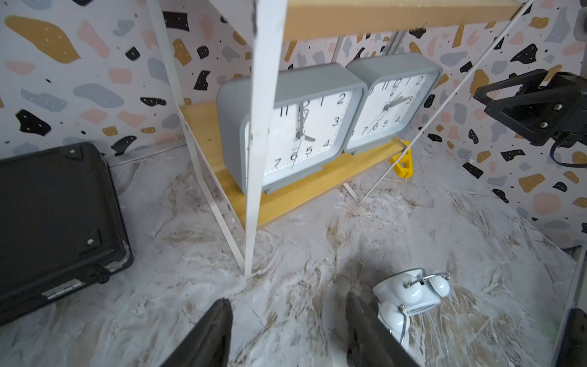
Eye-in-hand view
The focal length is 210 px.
Does the spot at x=109, y=57 sit beyond the 76 cm mark from the camera?
no
Give the depth of the spot at x=417, y=169 relative to the camera. (in centimetres) Digits only.
56.0
Can you see whether the spot at x=314, y=317 or the spot at x=132, y=103 is farther from the camera?
spot at x=132, y=103
Which of the spot at x=299, y=293 and the spot at x=464, y=248 is at the front, depth-wise?
spot at x=299, y=293
how far away is the spot at x=314, y=317 from the spot at x=109, y=57
(in centimetres) Digits only.
48.4
I'd like the distance from the camera to the spot at x=204, y=285. (in centimetres) Digits only.
31.5
